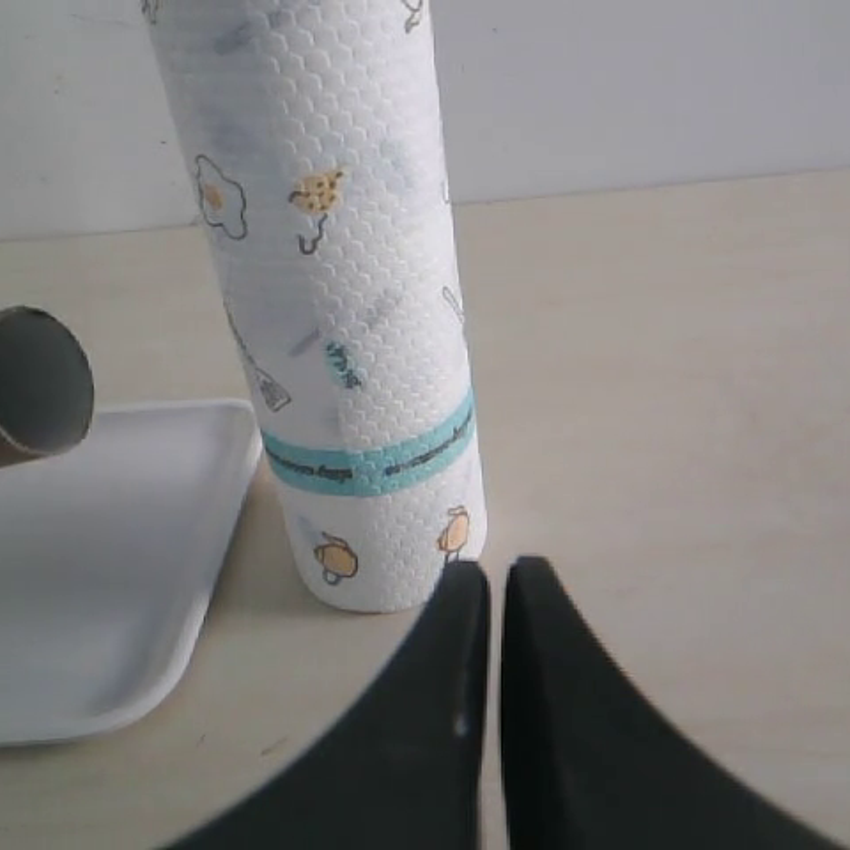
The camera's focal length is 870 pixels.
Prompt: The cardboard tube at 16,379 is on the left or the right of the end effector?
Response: Left

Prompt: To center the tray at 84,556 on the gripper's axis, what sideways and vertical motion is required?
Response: Left 7.1 in; down 5.2 in

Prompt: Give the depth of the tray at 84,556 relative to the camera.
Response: 15.2 in

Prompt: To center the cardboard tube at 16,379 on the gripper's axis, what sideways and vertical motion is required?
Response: Left 5.9 in; down 0.8 in

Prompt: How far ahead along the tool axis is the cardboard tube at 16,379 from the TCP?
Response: 6.2 in

